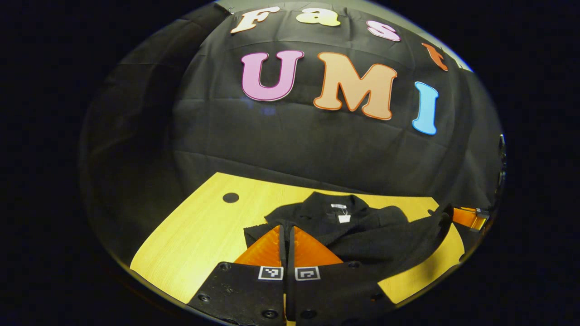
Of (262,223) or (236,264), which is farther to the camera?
(262,223)

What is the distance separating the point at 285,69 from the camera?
486 mm

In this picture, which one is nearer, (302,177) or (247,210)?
(247,210)

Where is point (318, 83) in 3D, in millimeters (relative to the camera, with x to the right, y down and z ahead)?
(115, -370, 484)

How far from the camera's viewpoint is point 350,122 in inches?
20.43

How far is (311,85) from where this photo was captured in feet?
1.621

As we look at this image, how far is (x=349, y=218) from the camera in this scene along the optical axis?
0.345m

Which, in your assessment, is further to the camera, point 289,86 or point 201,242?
point 289,86

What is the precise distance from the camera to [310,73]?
0.473m

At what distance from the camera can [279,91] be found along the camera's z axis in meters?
0.529

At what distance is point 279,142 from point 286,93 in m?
0.243

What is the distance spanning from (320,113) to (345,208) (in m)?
0.409

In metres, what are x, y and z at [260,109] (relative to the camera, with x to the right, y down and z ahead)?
(-0.125, -0.271, 0.574)

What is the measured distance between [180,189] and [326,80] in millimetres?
1042

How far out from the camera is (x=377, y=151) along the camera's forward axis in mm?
534

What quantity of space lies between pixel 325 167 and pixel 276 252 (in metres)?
0.557

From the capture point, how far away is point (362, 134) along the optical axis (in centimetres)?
52.6
